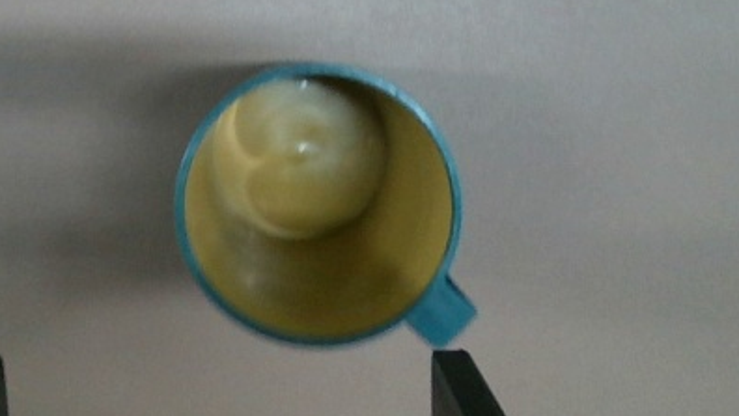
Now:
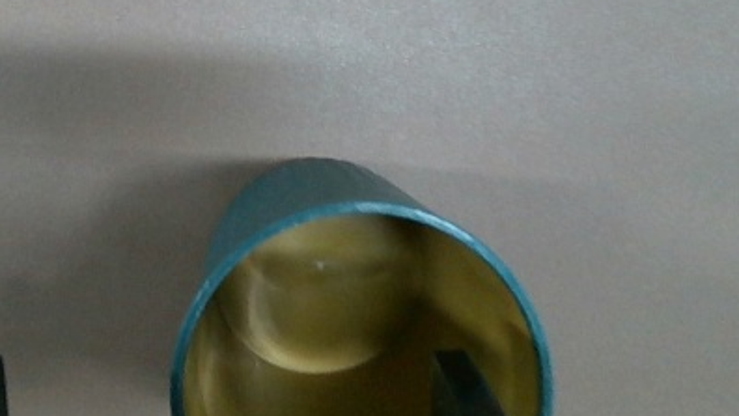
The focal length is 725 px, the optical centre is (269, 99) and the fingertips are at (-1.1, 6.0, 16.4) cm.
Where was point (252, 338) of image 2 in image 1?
[249, 216]
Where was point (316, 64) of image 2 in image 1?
out of view
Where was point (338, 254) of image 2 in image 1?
[315, 138]
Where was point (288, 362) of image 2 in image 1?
[279, 232]
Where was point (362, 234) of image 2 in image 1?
[335, 119]
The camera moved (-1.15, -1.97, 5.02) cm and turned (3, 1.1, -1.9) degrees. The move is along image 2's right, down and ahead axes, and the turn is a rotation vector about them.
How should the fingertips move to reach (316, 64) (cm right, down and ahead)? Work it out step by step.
Same point in image 1: out of view, so can't triangulate
Depth ≈ 24.3 cm
Right of the camera = (x - centre x) × depth / focal length = (316 - 269) × 24.3 / 725 = 1.6 cm
Down from the camera = (y - centre y) × depth / focal length = (64 - 99) × 24.3 / 725 = -1.2 cm
From the fingertips = (right, down, depth) - fingertips = (1.6, -1.2, 24.3) - (-1.1, 6.0, 16.4) = (2.7, -7.2, 7.9) cm
Between the fingers? no
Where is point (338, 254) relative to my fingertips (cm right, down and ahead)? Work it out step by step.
Same point in image 1: (315, 138)
Lens distortion: small
Corrected for the turn = (315, 138) rotated by (-3, -1.1, 1.9) degrees = (299, 177)
Disparity in y = 177 - 254 = -77 px
Pixels from centre = 177 - 99 = 78 px
Depth = (focal length × move down - pixels from centre × move ahead) / disparity = (725 × (-1.97) - 78 × 5.02) / (-77) = (-1428.25 - 391.56) / (-77) = -1819.81 / (-77) = 23.6 cm
Right of the camera = (x - centre x) × depth / focal length = (338 - 269) × 23.6 / 725 = 2.2 cm
Down from the camera = (y - centre y) × depth / focal length = (254 - 99) × 23.6 / 725 = 5.0 cm
From the fingertips = (right, down, depth) - fingertips = (2.2, 5.0, 23.6) - (-1.1, 6.0, 16.4) = (3.3, -1.0, 7.2) cm
Between the fingers? no
